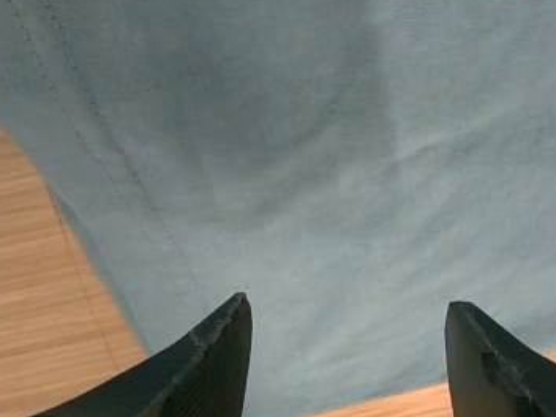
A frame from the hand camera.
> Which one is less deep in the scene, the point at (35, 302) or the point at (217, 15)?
the point at (217, 15)
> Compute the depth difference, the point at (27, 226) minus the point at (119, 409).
99 mm
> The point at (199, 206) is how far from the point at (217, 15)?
56 mm
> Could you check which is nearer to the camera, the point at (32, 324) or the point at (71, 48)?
the point at (71, 48)
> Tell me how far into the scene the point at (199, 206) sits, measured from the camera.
183 mm
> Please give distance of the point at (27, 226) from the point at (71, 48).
56 mm
